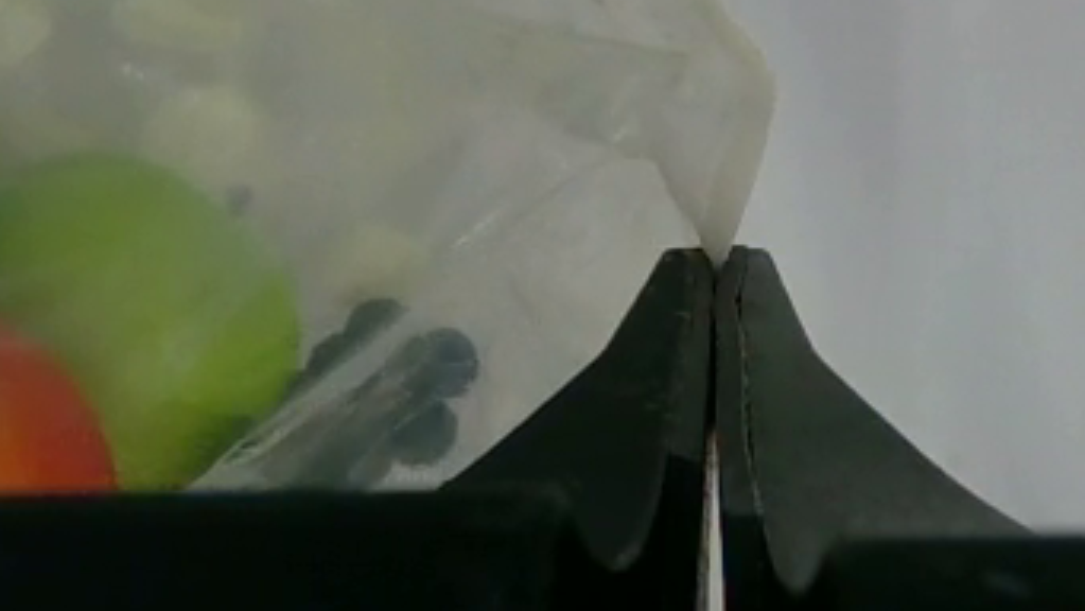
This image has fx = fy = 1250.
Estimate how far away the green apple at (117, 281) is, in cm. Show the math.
True size ≈ 8.0 cm
Edges: (16, 173), (249, 422)
Size in the image = √((249 − 16)² + (422 − 173)²) = 341 px
Distance from the camera = focal length × true size ÷ size in the image = 1250 × 8.0 ÷ 341 = 29.3 cm
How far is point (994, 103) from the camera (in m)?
0.623
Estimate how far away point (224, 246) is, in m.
0.312
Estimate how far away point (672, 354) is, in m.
0.107
